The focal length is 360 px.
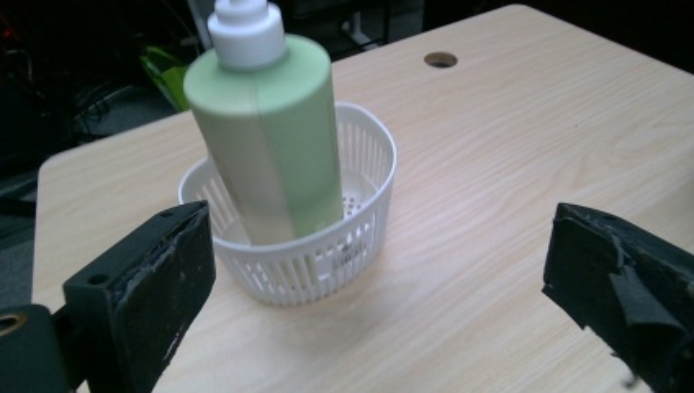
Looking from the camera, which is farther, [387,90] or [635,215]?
[387,90]

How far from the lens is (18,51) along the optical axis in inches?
56.15

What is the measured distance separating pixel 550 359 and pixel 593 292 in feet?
0.754

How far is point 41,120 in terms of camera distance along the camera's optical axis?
4.090 ft

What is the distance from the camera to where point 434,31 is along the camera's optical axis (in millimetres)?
598

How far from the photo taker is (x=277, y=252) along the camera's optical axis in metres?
0.221

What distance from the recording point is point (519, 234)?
1.086 ft

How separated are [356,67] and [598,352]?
450 millimetres

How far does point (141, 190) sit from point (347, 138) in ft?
0.799

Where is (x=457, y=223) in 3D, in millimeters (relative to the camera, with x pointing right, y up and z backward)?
(107, -26, -343)

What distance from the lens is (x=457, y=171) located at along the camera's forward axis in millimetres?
387

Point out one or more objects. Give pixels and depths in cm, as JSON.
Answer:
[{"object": "green bottle", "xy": [267, 130], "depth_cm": 17.3}, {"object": "white basket", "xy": [359, 238], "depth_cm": 25.3}]

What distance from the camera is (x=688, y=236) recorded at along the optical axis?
0.321 m

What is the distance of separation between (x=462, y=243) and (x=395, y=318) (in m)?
0.097

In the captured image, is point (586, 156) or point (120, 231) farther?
point (586, 156)

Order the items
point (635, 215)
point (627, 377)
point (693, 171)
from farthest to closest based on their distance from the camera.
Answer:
point (693, 171) > point (635, 215) > point (627, 377)

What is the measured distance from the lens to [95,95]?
5.385 ft

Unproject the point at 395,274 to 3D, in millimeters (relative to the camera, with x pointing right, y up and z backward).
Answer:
(42, -68, -311)
